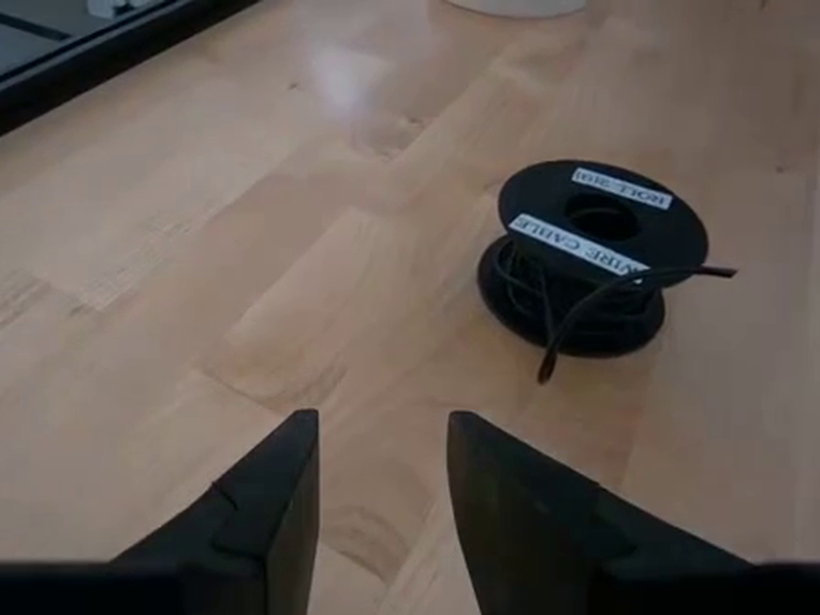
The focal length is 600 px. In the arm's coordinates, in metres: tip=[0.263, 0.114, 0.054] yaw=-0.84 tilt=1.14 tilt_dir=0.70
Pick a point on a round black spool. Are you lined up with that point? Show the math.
Round black spool: pixel (604, 240)
Spot straight below the gripper: (357, 566)
Gap right in the image ≈ 0.077 m
Gap up in the image ≈ 0.088 m
Image right, in the arm's axes = (cos(yaw), sin(yaw)) = (cos(-0.84), sin(-0.84)) = (0.667, -0.745)
Image up, in the arm's axes = (-sin(yaw), cos(yaw)) = (0.745, 0.667)
Move = gap right * image right + gap up * image up = 0.077 * (0.667, -0.745) + 0.088 * (0.745, 0.667) = (0.117, 0.001) m
Target = tip + move = (0.263, 0.114) + (0.117, 0.001) = (0.380, 0.115) m
Length of the move = sqrt(0.117^2 + 0.001^2) = 0.117 m
Lined up (within 0.02 m)? 0.117 >= 0.02, so no
